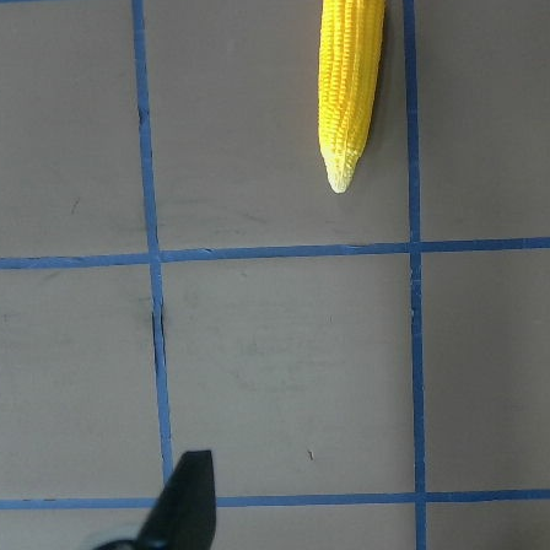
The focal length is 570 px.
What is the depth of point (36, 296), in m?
0.530
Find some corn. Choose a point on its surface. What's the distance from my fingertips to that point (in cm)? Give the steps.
Where the fingertips would meet: at (382, 461), depth ≈ 16.0 cm
Corn: at (352, 73), depth ≈ 46.1 cm
Ahead = object depth − fingertip depth = 46.1 − 16.0 = 30.1 cm
Right of the fingertips ≈ -0.2 cm
Down from the fingertips ≈ -20.6 cm
Distance = √(ahead² + right² + down²) = √(30.1² + (-0.2)² + (-20.6)²) = 36.5 cm
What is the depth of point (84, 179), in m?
0.518
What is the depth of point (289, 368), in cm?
53.0
